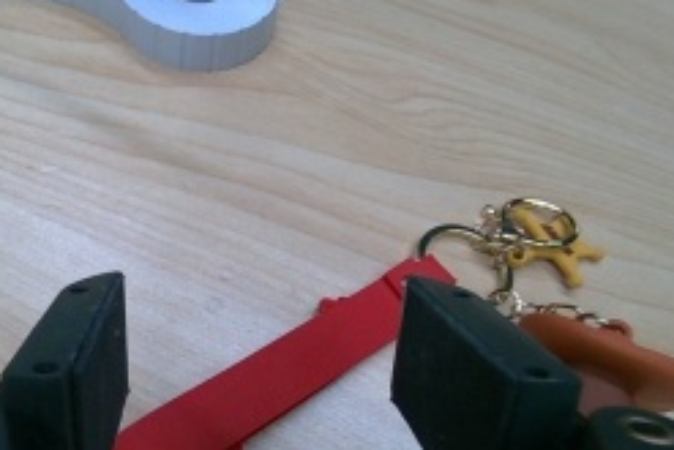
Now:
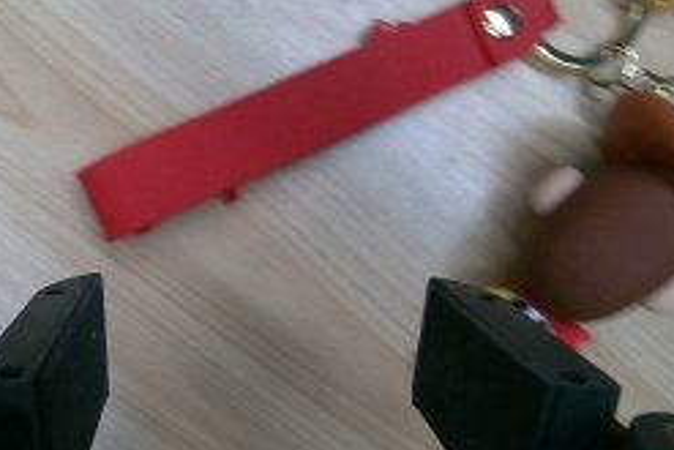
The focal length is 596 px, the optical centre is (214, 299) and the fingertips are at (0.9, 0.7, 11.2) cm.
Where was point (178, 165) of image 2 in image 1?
[189, 427]
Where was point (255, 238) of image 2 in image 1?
out of view
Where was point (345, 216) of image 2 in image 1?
out of view
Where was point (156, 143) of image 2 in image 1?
[167, 410]
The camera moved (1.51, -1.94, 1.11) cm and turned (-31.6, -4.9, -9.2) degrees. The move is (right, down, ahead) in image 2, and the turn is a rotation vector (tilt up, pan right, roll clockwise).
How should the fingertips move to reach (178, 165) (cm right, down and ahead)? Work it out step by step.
Match in image 1: (189, 427)
Lens distortion: small
Corrected for the turn = (189, 427) rotated by (31.6, 4.9, 9.2) degrees = (248, 88)
Shift in y = 88 - 165 = -77 px
Pixels from centre = 88 - 299 = -211 px
Depth = (focal length * move down - pixels from centre * move ahead) / shift = (596 * (-1.94) - (-211) * 1.11) / (-77) = (-1156.24 - (-234.21)) / (-77) = -922.03 / (-77) = 12.0 cm
Right of the camera = (x - centre x) * depth / focal length = (178 - 214) * 12.0 / 596 = -0.7 cm
Down from the camera = (y - centre y) * depth / focal length = (165 - 299) * 12.0 / 596 = -2.7 cm
Offset = (right, down, depth) - fingertips = (-0.7, -2.7, 12.0) - (0.9, 0.7, 11.2) = (-1.6, -3.4, 0.8) cm
Between the fingers? no
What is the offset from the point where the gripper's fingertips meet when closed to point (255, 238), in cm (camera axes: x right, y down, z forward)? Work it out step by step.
Match in image 1: out of view, so can't triangulate
Estimated depth ~ 13.3 cm
Right of the camera = (x - centre x) * depth / focal length = (255 - 214) * 13.3 / 596 = 0.9 cm
Down from the camera = (y - centre y) * depth / focal length = (238 - 299) * 13.3 / 596 = -1.4 cm
Offset = (right, down, depth) - fingertips = (0.9, -1.4, 13.3) - (0.9, 0.7, 11.2) = (0.0, -2.1, 2.1) cm
Between the fingers? no
